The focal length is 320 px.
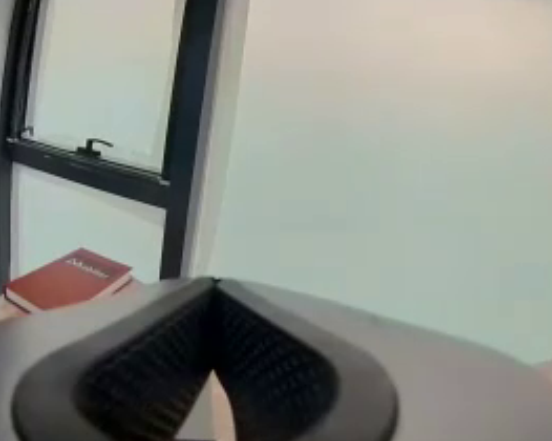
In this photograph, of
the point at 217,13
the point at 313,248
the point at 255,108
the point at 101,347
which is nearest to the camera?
the point at 101,347

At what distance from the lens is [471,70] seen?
815 millimetres

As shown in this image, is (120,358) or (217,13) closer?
(120,358)

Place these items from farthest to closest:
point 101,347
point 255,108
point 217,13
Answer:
point 255,108 → point 217,13 → point 101,347

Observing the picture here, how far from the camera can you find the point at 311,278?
1073 millimetres

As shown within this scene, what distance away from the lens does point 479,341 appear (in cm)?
105.1

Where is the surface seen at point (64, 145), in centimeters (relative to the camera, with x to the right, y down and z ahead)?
(-86.3, -26.6, 109.4)

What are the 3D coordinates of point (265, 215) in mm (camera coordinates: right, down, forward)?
(-33, -16, 1037)

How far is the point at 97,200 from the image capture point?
1.107 m

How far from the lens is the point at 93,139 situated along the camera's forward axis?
3.474 ft

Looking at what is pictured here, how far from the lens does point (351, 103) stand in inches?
35.28

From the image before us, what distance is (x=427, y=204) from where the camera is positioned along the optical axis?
94.9 cm

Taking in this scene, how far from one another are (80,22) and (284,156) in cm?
95.6

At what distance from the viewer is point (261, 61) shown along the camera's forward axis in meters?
0.896

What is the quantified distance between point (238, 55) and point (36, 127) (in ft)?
3.147

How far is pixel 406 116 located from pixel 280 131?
379 millimetres

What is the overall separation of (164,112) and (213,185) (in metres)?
0.302

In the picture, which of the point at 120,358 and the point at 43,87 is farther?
the point at 43,87

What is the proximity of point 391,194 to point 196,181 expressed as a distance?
23.37 inches

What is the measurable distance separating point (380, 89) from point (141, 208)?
0.889 metres

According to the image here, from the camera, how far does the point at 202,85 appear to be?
2.762 ft

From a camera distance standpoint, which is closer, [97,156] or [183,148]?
[183,148]

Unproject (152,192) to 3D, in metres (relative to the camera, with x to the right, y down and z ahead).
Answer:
(-0.414, -0.083, 1.020)
